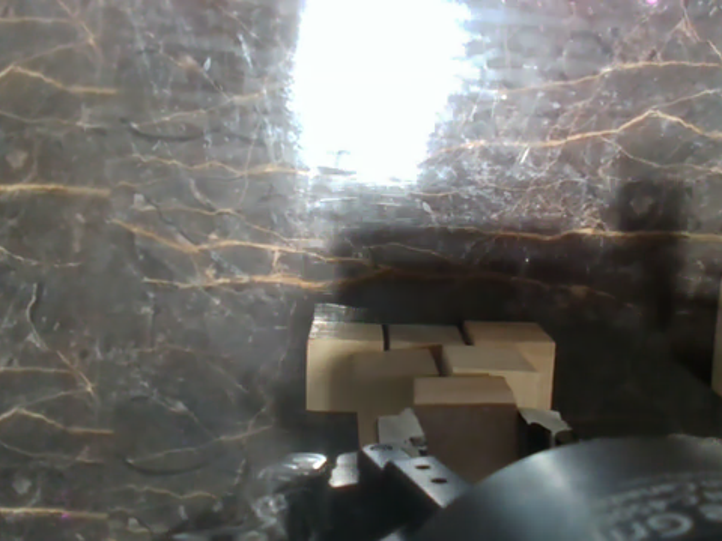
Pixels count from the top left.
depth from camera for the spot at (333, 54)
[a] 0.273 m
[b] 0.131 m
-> a
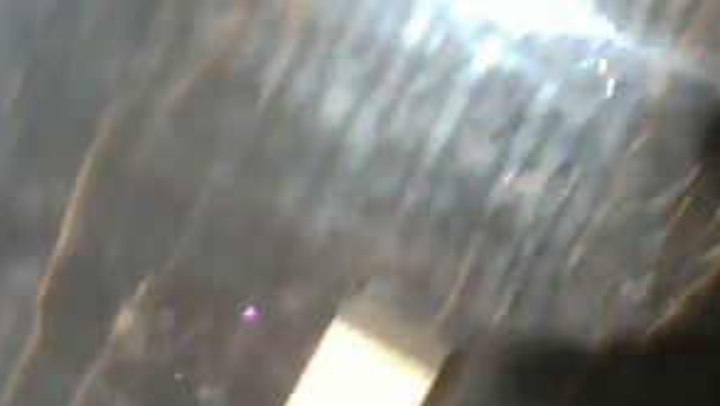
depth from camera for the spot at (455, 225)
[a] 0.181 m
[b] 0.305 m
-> b
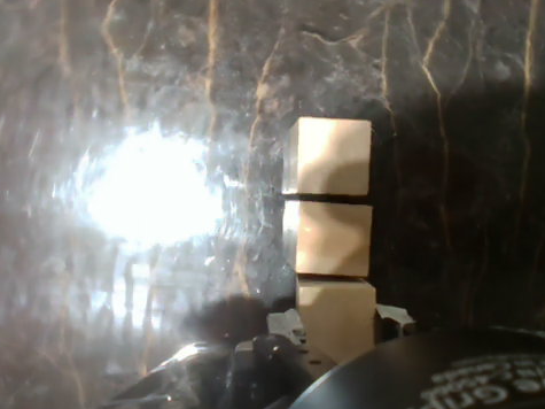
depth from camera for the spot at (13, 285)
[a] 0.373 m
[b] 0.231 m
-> b
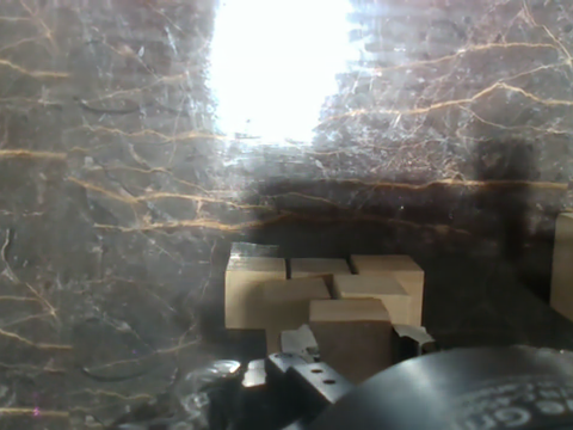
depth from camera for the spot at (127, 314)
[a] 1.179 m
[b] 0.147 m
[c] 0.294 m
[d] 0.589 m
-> c
